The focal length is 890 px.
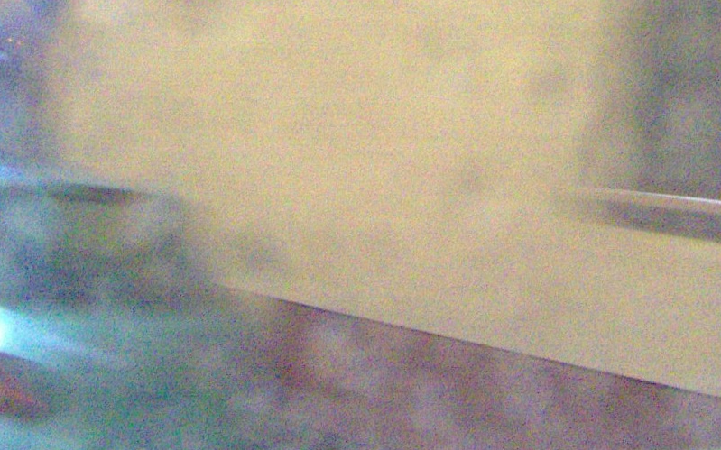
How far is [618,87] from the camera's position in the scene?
4672mm

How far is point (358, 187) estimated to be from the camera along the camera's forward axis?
5.30 meters

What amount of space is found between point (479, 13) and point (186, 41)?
2115 mm

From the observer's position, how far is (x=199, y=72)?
592cm

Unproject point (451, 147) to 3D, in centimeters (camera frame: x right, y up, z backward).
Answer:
(52, 43, -507)

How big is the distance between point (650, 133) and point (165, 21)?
3284mm

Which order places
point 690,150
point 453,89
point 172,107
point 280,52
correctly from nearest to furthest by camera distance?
1. point 690,150
2. point 453,89
3. point 280,52
4. point 172,107

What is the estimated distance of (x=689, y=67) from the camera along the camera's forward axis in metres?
4.71

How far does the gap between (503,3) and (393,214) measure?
1314 millimetres

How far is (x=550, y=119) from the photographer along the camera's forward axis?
4829 millimetres

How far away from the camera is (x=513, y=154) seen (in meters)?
4.91

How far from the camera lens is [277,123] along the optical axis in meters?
5.67

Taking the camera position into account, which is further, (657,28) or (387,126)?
(387,126)

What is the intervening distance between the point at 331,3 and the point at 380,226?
1.38m

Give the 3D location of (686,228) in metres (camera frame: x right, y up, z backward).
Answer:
(1.65, -0.02, -4.51)

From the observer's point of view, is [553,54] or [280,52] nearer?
[553,54]

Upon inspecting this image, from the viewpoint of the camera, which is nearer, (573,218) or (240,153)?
(573,218)

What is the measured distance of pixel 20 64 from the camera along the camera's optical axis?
12.9 m

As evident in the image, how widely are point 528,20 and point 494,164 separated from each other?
31.0 inches

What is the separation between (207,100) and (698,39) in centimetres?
304

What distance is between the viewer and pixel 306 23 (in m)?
5.56

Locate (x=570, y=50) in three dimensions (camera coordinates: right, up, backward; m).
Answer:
(1.14, 0.91, -4.80)

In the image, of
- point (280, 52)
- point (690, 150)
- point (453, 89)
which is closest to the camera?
point (690, 150)
